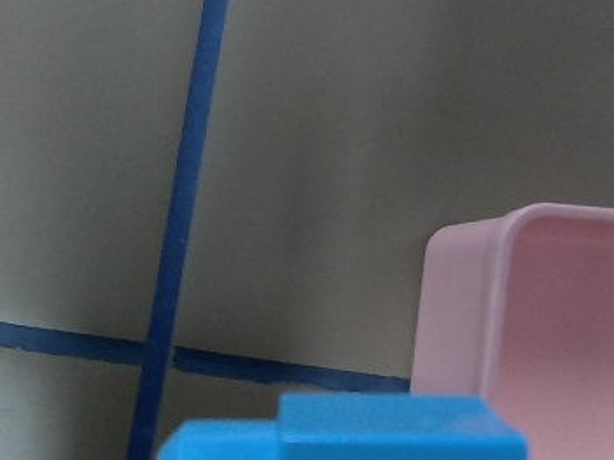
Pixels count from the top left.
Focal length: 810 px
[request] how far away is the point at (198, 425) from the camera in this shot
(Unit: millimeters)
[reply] 140 millimeters from the camera.
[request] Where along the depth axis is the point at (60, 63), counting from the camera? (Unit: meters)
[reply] About 0.326 meters.
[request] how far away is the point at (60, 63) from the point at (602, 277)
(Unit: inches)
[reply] Just about 9.8 inches.
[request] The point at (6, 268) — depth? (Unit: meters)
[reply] About 0.326 meters.
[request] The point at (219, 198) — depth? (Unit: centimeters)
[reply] Roughly 33.8 centimeters from the viewpoint.
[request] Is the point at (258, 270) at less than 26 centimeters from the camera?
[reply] No.
